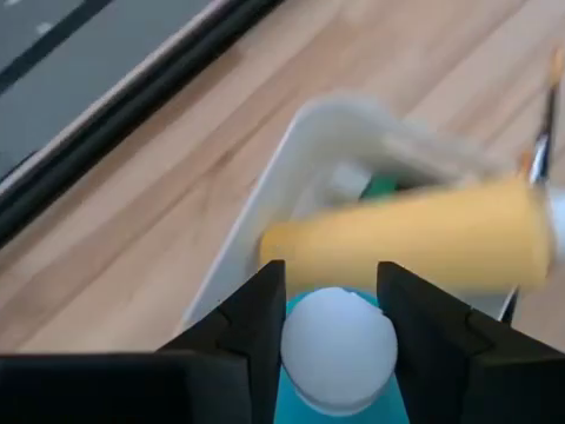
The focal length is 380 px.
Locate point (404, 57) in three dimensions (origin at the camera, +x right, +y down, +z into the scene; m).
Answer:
(0.090, -0.114, 0.277)

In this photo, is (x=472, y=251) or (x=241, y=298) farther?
(x=472, y=251)

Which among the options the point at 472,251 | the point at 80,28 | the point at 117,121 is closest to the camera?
the point at 472,251

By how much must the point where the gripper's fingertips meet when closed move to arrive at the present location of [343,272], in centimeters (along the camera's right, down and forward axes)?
(1.6, 1.1, 8.4)

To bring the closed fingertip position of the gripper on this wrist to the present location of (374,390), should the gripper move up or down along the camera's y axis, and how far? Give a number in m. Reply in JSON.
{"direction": "down", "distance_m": 0.019}

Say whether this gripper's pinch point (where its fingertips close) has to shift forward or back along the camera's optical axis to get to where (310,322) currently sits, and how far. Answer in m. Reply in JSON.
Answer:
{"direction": "back", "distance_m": 0.019}

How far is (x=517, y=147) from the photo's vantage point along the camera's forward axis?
0.254 metres

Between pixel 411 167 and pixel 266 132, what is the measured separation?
112mm

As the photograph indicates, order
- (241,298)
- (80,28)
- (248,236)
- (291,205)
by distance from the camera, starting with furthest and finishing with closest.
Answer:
(80,28) → (291,205) → (248,236) → (241,298)

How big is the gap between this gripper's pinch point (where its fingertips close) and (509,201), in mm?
97

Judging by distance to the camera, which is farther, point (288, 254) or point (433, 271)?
point (288, 254)

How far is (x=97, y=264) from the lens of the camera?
27.5 cm

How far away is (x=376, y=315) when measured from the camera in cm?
8.9

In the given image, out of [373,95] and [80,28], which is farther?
[80,28]

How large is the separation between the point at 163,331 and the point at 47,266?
0.326 ft

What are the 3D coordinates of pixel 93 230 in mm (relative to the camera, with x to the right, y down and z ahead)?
(-136, 13, 281)

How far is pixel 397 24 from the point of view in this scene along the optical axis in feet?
0.926

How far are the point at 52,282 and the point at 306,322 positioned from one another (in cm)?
25.3

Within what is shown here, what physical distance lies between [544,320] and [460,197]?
129 millimetres

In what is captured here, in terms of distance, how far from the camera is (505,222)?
154mm

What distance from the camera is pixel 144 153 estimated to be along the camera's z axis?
0.942ft

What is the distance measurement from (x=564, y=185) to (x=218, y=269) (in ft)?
0.763

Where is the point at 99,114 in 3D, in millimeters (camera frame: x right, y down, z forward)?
(-130, -69, 275)

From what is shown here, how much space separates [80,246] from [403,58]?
0.272 meters

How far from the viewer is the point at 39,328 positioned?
27.1 cm

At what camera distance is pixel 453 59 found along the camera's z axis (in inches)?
10.70

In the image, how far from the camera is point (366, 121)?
192 millimetres
